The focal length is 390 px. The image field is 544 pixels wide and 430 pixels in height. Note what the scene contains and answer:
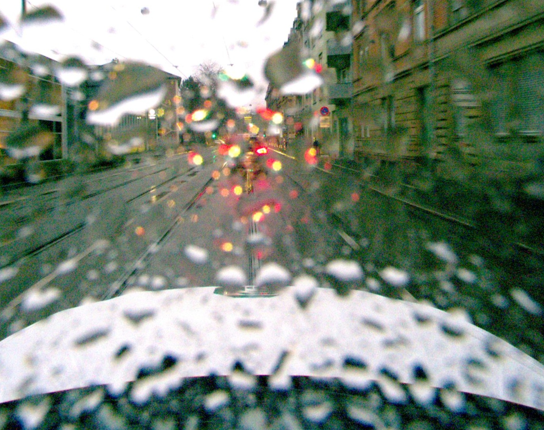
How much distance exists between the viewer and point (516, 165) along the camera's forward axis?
10.4 metres

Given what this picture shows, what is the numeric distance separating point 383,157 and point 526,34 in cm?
1059

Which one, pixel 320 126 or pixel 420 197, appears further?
pixel 320 126

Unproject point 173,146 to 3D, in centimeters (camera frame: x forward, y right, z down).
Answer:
(7377, -1949, -1321)

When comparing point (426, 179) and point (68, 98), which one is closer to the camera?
point (426, 179)

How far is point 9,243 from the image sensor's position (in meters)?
5.74

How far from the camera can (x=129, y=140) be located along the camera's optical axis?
42.1m

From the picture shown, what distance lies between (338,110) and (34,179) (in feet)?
67.3

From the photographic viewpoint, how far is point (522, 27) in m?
9.27

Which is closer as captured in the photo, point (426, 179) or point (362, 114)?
point (426, 179)

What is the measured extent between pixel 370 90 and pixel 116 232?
57.8 feet

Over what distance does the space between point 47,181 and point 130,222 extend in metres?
10.1

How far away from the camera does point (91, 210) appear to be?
8.53 m

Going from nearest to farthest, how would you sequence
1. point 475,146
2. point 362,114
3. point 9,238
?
point 9,238 → point 475,146 → point 362,114

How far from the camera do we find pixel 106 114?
34895 millimetres

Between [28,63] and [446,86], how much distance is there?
2333 centimetres

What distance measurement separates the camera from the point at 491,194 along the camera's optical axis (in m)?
9.17

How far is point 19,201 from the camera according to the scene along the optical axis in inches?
397

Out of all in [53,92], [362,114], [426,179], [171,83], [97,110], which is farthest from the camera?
[171,83]

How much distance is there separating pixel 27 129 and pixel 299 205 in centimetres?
1956

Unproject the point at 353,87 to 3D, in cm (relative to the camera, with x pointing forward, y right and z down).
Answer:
(2388, 503, -790)

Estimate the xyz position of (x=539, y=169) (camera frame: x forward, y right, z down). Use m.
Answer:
(9.59, 6.17, -1.13)

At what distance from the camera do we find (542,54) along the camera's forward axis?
917 cm
